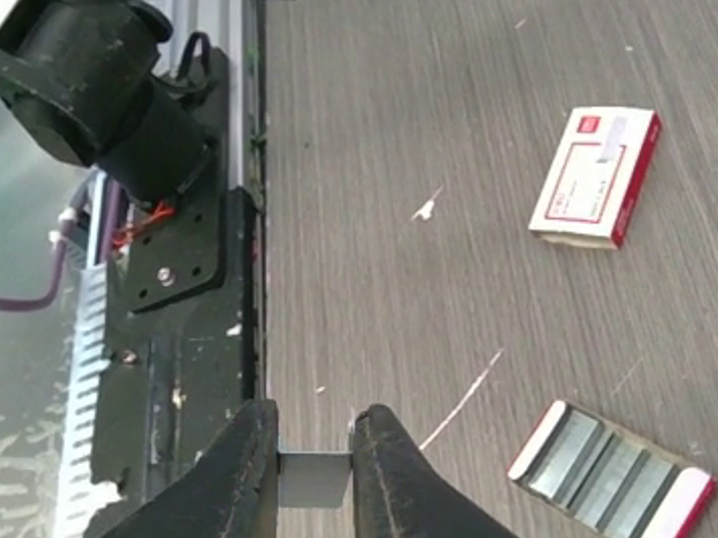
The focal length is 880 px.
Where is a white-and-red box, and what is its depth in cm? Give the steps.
Pixel: (600, 172)
Opposite edges: (556, 160), (640, 189)
Size in the image = sqrt((640 - 556)**2 + (189 - 160)**2) = 89 px
Actual size ~ 4.1 cm
Depth = focal length * actual size / size in the image = 880 * 4.1 / 89 = 40.5 cm
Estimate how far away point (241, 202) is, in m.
0.528
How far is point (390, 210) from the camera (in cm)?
46.6
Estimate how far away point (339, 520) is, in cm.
39.6
